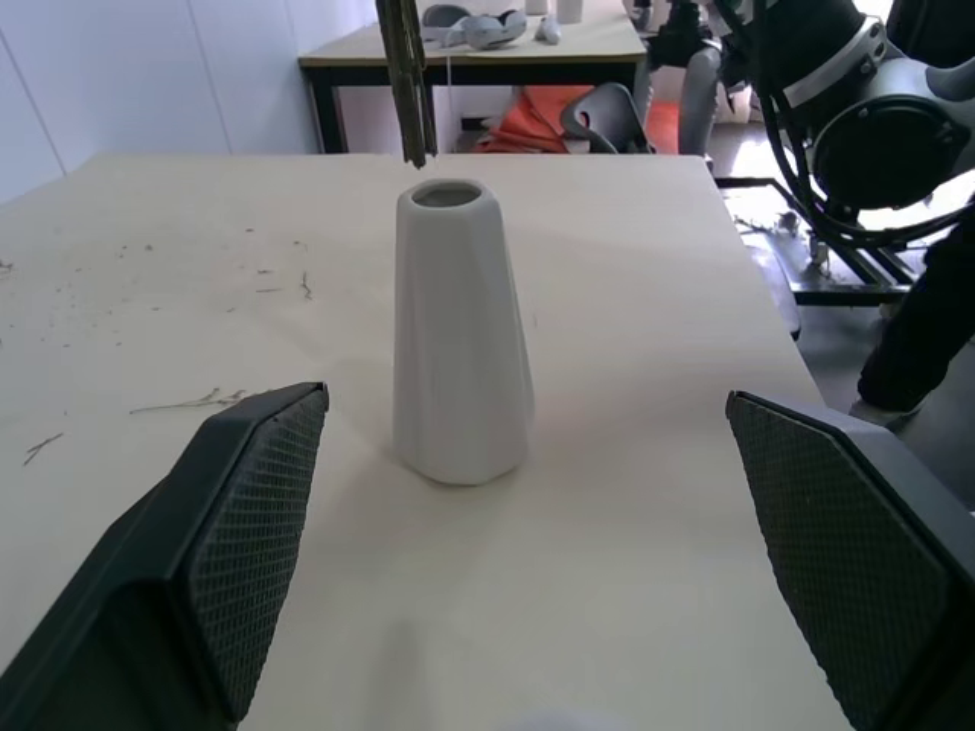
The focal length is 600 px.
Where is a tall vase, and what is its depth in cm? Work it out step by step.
Location: (462, 389)
Endpoints: (462, 483), (467, 182)
Size in the image = sqrt((467 - 462)**2 + (483 - 182)**2) = 301 px
Actual size ~ 13.9 cm
Distance from the camera = focal length * actual size / size in the image = 600 * 13.9 / 301 = 27.7 cm
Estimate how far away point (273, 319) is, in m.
0.436
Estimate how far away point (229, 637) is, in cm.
6.5
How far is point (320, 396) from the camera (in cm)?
10.3
